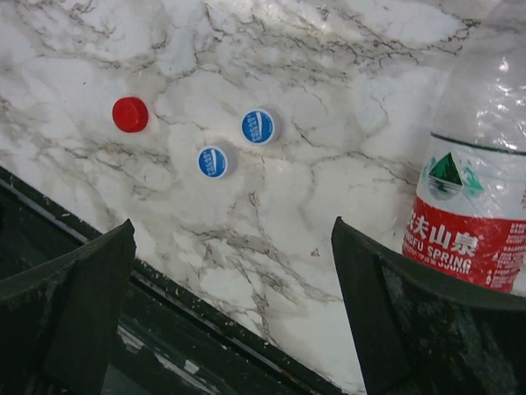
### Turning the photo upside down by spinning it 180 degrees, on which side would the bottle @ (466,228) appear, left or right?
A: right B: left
B: left

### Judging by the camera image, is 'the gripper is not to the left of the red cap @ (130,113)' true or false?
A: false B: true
B: true

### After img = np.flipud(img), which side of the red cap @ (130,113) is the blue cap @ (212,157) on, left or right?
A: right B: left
A: right

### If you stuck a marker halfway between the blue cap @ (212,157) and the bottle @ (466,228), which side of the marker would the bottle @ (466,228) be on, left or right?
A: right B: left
A: right

